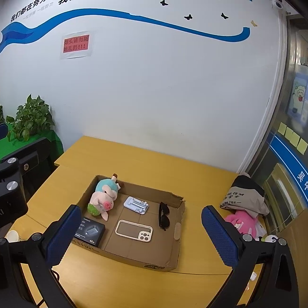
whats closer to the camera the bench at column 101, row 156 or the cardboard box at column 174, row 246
When the bench at column 101, row 156 and the cardboard box at column 174, row 246 are compared by distance to the camera, the closer is the cardboard box.

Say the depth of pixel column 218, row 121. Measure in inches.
The camera is separated from pixel column 218, row 121 by 35.7 inches.

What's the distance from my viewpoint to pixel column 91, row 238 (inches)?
The camera is separated from pixel column 91, row 238 by 17.1 inches.

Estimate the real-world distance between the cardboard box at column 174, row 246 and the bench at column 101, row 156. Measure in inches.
The cardboard box at column 174, row 246 and the bench at column 101, row 156 are 28.2 inches apart.

